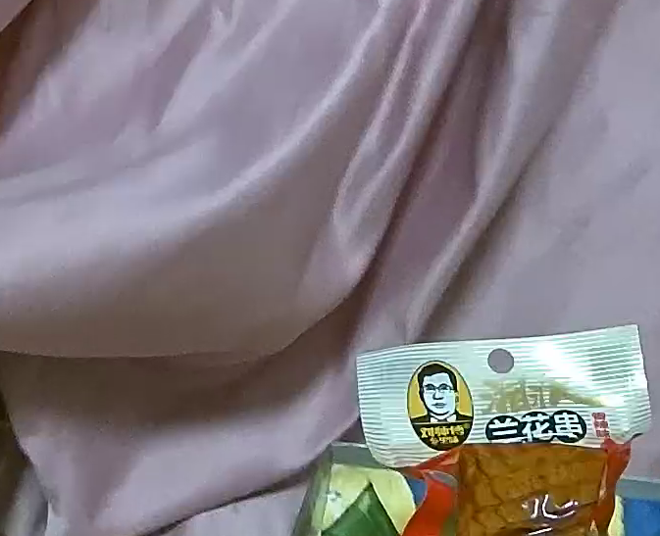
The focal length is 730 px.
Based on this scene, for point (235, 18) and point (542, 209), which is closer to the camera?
point (235, 18)

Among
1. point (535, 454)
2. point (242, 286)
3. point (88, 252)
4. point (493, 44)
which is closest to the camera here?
point (535, 454)

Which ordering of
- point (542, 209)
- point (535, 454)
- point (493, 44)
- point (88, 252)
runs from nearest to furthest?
point (535, 454) < point (88, 252) < point (493, 44) < point (542, 209)

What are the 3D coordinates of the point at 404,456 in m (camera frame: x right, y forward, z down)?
(0.017, 0.165, 0.043)

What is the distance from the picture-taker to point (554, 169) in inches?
18.98

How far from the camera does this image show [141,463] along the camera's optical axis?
1.192 ft

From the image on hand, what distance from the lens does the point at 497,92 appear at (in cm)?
37.2

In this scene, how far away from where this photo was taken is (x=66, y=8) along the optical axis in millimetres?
390

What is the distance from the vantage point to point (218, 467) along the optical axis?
389 millimetres

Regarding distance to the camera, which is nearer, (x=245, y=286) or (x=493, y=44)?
(x=245, y=286)

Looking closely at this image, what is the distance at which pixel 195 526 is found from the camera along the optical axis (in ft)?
1.177

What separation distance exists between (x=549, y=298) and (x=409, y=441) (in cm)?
34.1

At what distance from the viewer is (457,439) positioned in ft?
0.541

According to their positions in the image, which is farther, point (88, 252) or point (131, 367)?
point (131, 367)

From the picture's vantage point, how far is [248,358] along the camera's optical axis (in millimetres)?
386

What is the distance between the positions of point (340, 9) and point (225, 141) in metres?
0.108

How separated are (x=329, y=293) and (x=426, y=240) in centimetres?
6.9

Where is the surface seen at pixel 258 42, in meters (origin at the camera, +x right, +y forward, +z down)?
(-0.043, 0.388, -0.123)

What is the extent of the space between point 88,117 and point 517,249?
0.951ft

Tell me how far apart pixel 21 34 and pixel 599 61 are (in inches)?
14.63

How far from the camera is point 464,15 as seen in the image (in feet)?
1.197

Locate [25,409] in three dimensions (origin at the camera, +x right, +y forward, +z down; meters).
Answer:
(-0.146, 0.322, 0.060)

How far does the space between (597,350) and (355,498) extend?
9.61 inches
